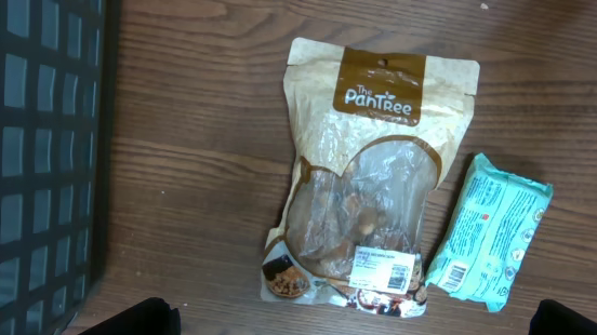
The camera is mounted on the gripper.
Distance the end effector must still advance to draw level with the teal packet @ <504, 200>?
7.5 inches.
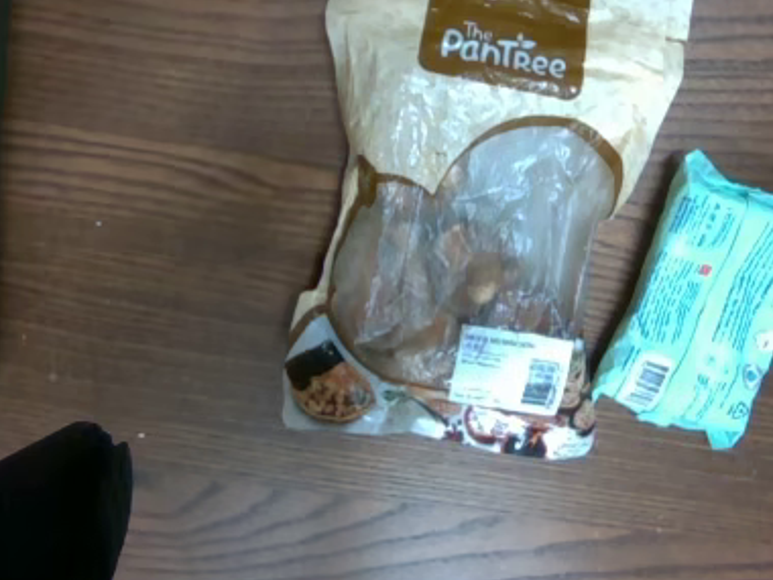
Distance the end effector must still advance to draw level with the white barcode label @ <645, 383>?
6.8 inches.
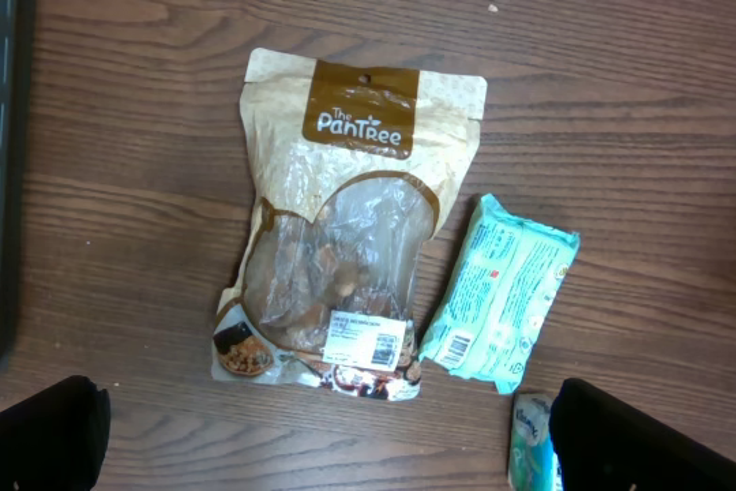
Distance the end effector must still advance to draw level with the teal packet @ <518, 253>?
7.5 inches.
